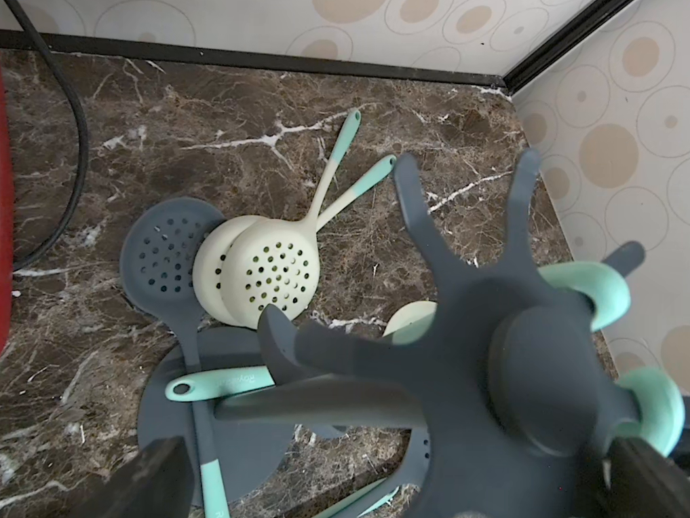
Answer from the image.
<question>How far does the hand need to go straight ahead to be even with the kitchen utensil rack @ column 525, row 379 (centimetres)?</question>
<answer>Approx. 0.8 cm</answer>
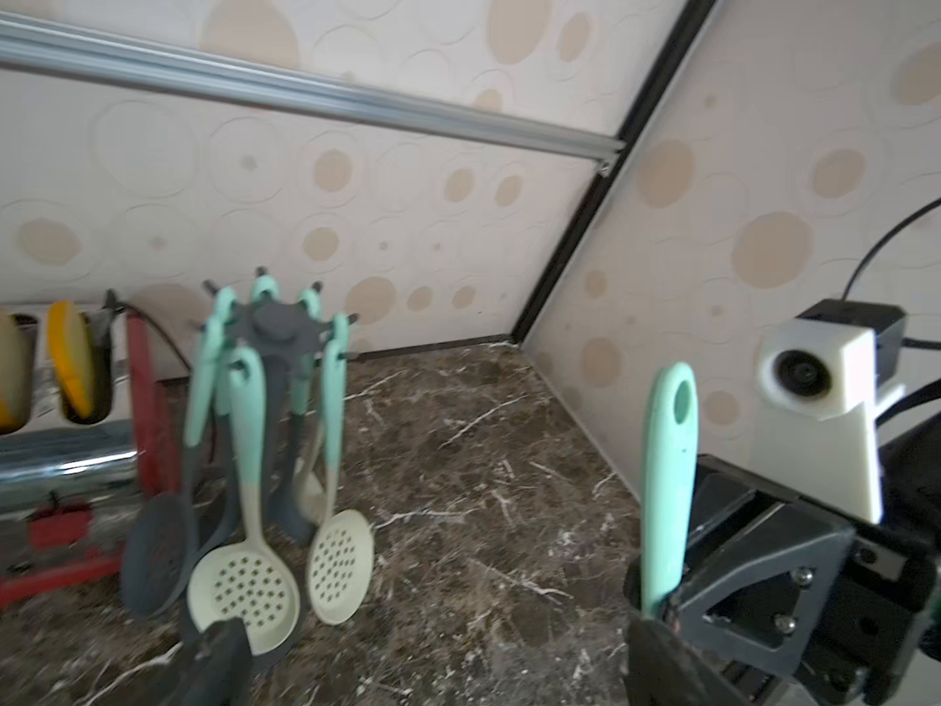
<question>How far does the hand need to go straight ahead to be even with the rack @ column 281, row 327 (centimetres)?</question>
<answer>Approx. 18.8 cm</answer>
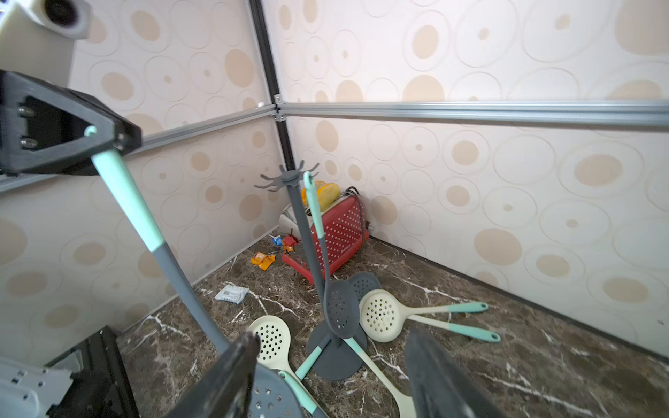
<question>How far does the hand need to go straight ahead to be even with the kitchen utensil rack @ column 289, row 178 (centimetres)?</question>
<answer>Approx. 25.9 cm</answer>
